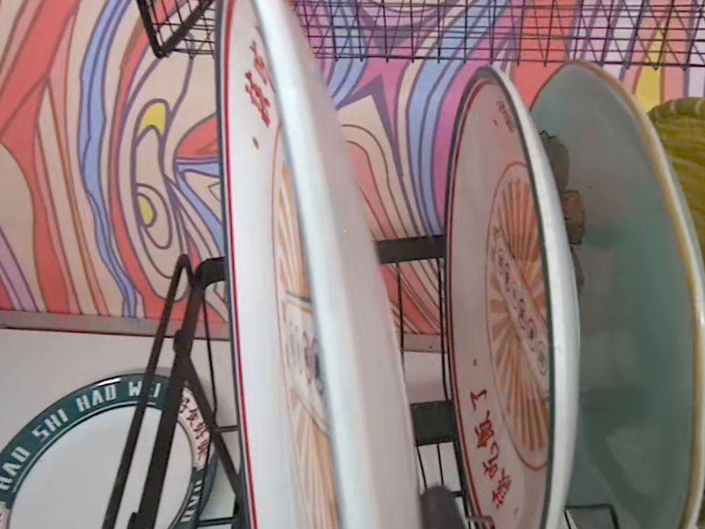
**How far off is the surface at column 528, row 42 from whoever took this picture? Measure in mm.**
It's roughly 462 millimeters from the lens.

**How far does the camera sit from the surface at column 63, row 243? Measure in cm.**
The camera is 68.7 centimeters from the surface at column 63, row 243.

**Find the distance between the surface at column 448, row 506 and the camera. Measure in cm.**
Its depth is about 9.1 centimeters.

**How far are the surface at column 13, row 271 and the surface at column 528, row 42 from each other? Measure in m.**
Looks like 0.611 meters.

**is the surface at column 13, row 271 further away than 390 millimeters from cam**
yes

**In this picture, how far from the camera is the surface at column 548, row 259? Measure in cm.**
The camera is 17.8 centimeters from the surface at column 548, row 259.

